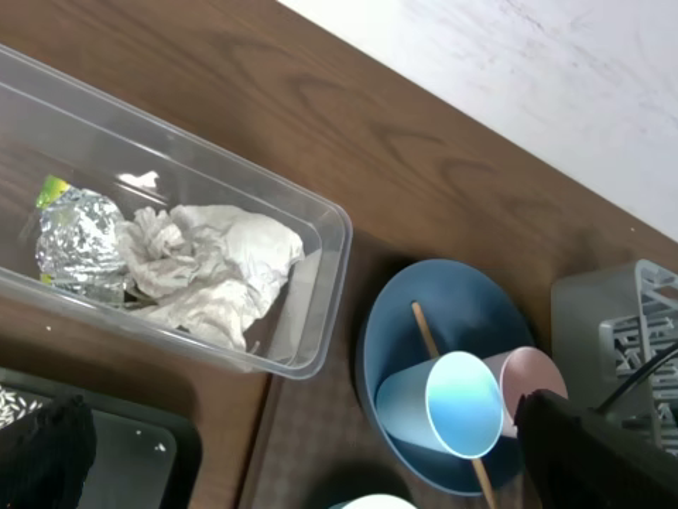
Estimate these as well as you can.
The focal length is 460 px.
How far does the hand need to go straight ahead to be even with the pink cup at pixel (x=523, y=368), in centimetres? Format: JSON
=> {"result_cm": 23.5}
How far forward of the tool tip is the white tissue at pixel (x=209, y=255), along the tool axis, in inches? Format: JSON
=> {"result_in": 9.7}
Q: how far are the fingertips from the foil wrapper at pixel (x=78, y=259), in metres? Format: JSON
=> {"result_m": 0.281}
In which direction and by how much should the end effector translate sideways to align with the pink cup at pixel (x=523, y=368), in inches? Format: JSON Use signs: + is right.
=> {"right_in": 7.3}
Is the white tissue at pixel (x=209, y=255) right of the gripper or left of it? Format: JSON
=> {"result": "left"}
